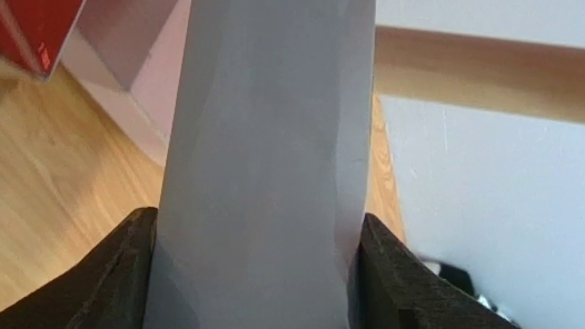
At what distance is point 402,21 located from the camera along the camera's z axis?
49.5 cm

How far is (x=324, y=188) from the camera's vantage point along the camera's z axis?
0.13 metres

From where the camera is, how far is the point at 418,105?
22.51 inches

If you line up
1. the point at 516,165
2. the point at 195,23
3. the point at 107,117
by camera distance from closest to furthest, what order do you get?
the point at 195,23, the point at 107,117, the point at 516,165

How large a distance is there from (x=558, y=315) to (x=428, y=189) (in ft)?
0.83

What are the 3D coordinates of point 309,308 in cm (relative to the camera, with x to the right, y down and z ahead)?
(0.3, 2.3, 11.9)

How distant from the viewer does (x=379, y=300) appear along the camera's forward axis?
11.1 cm

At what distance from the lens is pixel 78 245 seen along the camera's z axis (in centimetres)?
24.4

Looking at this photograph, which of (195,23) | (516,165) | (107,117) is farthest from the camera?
(516,165)

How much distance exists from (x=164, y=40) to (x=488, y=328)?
15.7cm

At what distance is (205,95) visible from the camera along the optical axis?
13.3cm

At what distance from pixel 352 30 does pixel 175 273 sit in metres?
0.06

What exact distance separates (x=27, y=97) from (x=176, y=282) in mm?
112

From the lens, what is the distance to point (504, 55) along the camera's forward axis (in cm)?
28.8

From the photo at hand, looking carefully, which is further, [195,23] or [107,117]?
[107,117]

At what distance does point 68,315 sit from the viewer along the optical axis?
3.50 inches

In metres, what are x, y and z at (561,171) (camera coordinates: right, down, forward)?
(0.212, 0.005, 0.585)

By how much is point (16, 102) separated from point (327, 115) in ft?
0.37

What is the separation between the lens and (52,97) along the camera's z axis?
8.58 inches

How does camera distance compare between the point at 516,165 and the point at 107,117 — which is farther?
the point at 516,165

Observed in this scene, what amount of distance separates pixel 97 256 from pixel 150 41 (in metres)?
0.11

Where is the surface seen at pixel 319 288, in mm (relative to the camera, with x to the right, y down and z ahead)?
(4, 20, 120)
